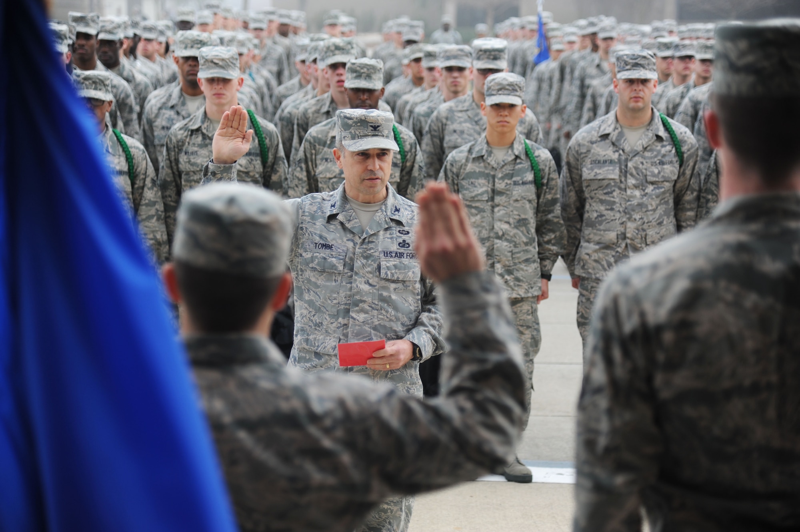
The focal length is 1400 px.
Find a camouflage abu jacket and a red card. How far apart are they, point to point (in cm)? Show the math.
Camouflage abu jacket: at (359, 285), depth ≈ 438.2 cm
Red card: at (358, 352), depth ≈ 427.8 cm
Offset across the image ≈ 20.3 cm
Depth offset = 438.2 - 427.8 = 10.4 cm
Distance = √(offset across the image² + depth offset²) = √(20.3² + 10.4²) = 22.8 cm
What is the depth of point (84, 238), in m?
2.728
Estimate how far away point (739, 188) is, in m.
3.018
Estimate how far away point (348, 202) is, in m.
4.490
